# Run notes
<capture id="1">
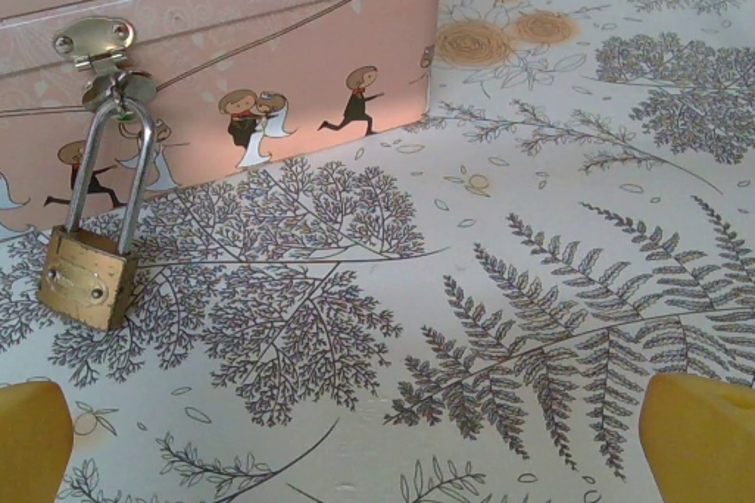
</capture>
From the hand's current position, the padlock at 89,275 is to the left.
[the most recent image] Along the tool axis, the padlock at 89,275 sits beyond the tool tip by 8.3cm.
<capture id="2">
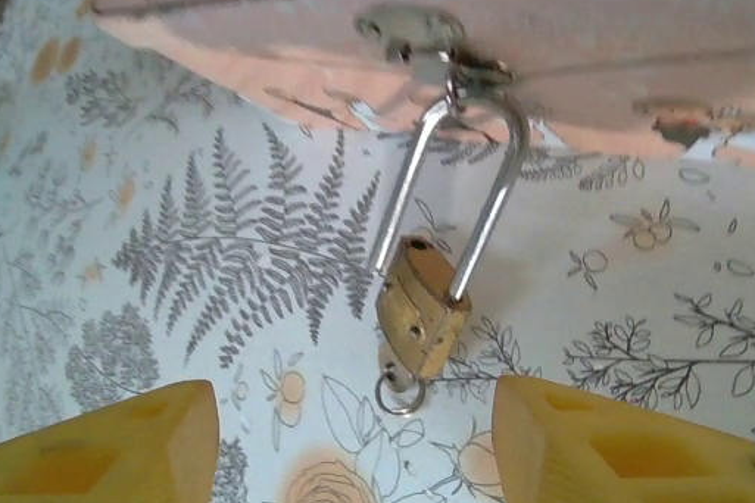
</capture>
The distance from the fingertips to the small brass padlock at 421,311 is 5.9cm.
